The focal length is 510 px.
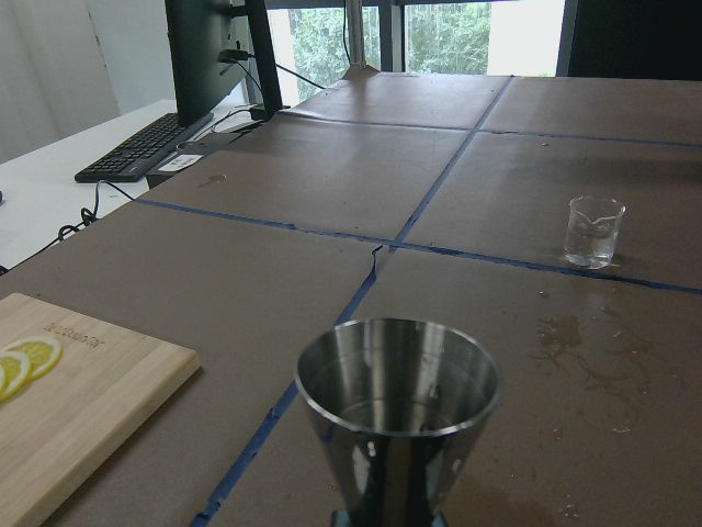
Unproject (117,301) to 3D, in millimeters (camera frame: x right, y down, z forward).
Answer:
(-238, 36, 519)

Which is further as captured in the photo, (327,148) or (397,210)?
(327,148)

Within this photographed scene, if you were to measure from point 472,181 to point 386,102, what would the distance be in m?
0.440

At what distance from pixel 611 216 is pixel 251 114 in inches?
37.52

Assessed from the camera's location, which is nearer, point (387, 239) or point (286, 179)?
point (387, 239)

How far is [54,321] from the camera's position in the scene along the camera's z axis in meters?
0.466

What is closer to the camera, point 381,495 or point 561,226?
point 381,495

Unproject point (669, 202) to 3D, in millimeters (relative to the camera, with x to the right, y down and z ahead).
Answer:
(382, -77, 611)

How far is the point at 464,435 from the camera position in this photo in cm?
17.5

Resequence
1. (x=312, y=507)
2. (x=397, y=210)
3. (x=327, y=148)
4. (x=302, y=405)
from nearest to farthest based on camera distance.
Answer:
(x=312, y=507), (x=302, y=405), (x=397, y=210), (x=327, y=148)

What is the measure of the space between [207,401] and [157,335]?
0.354 ft

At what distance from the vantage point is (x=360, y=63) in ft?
4.201

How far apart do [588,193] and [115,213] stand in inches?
24.59

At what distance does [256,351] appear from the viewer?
0.440 metres

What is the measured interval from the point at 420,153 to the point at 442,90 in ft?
1.250

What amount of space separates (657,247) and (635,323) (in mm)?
140

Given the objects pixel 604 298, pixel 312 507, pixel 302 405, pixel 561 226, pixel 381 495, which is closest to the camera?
pixel 381 495

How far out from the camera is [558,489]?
313 mm

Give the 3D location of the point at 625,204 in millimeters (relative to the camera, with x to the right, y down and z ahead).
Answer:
(331, -75, 616)

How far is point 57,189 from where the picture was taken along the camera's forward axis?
105.8 cm

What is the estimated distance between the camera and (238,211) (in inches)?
26.56

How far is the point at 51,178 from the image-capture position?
1.118 m

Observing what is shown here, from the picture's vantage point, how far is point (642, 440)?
0.337 metres
